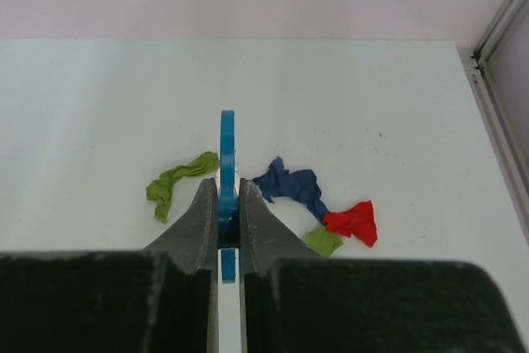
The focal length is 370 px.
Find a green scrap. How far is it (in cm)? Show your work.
Location: (324, 242)
Endpoints: (311, 232), (336, 249)
Apparent span = √((336 − 311)² + (249 − 232)²) = 30 px
Real span ≈ 3.9 cm
Distance = focal length × real span / apparent span = 370 × 3.9 / 30 = 48.1 cm
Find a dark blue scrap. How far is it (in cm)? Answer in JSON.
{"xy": [297, 185], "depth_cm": 54.9}
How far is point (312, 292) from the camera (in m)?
0.033
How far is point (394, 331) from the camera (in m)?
0.031
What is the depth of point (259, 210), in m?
0.107
